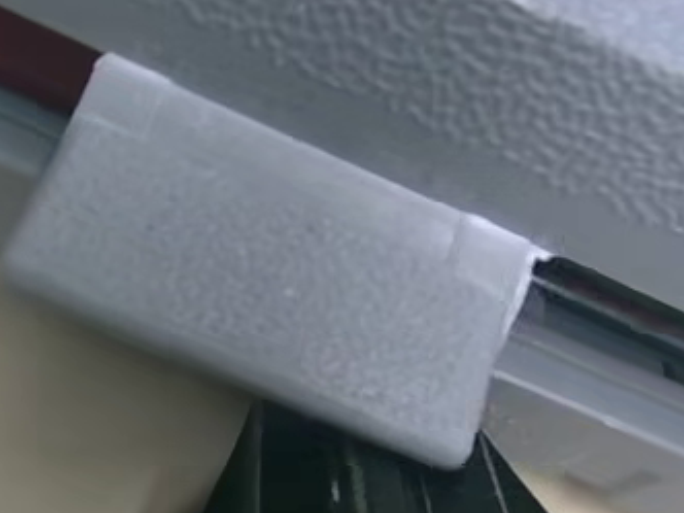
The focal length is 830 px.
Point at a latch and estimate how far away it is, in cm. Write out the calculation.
Location: (262, 270)
Opposite edges: (52, 165), (493, 361)
Size in the image = sqrt((493 - 52)^2 + (361 - 165)^2) = 483 px
True size ≈ 3.6 cm
Distance = focal length * true size / size in the image = 830 * 3.6 / 483 = 6.2 cm
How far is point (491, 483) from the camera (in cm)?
6.6
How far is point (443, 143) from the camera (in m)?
0.06
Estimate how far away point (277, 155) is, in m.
0.06
